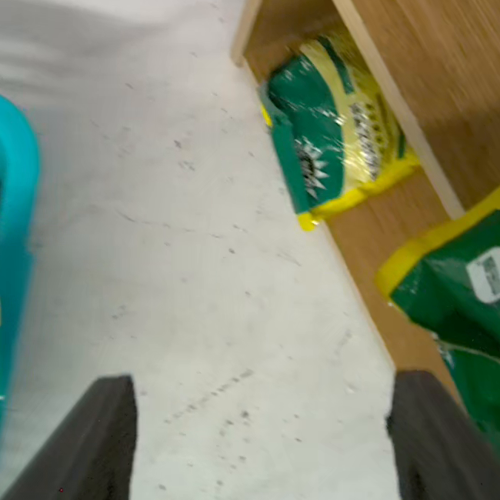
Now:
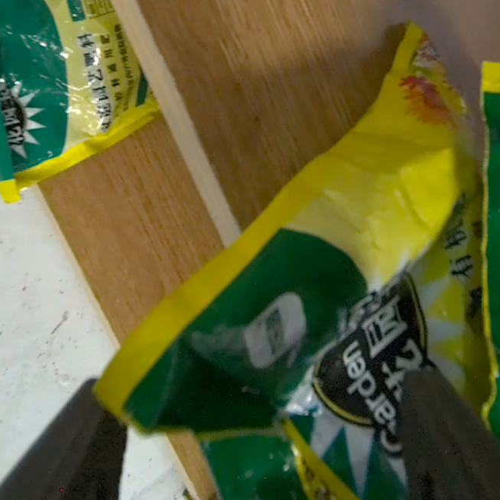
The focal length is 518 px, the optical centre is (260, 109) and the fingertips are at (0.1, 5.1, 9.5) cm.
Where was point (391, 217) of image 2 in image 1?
out of view
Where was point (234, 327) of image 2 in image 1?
[459, 261]
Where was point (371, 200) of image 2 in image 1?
out of view
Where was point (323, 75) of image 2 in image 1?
out of view
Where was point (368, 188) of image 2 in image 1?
out of view
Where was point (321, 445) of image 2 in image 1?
out of view
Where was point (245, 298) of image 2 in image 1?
[466, 246]
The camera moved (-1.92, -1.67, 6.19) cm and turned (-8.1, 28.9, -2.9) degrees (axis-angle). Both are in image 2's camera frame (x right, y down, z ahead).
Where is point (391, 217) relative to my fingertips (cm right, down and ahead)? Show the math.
Match in image 1: out of view, so can't triangulate
Depth by eye ~ 11.8 cm
Right of the camera ~ 3.0 cm
Down from the camera ~ 2.3 cm
From the fingertips = (right, down, depth) - fingertips = (3.0, 2.3, 11.8) - (0.1, 5.1, 9.5) = (2.9, -2.8, 2.3) cm
Would the fingertips close on that exact spot? no
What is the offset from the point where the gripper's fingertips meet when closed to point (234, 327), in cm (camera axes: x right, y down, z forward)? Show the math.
Match in image 1: (459, 261)
Lens distortion: small
Corrected for the turn = (459, 261) rotated by (8.1, -28.9, 2.9) degrees = (181, 179)
Disparity in y = 179 - 327 = -148 px
Pixels from centre = 179 - 109 = 70 px
Depth = (focal length * move down - pixels from centre * move ahead) / disparity = (518 * (-1.67) - 70 * 6.19) / (-148) = (-865.06 - 433.3) / (-148) = -1298.36 / (-148) = 8.8 cm
Right of the camera ~ -0.4 cm
Down from the camera ~ 3.5 cm
From the fingertips = (right, down, depth) - fingertips = (-0.4, 3.5, 8.8) - (0.1, 5.1, 9.5) = (-0.5, -1.6, -0.7) cm
Would the fingertips close on that exact spot? maybe
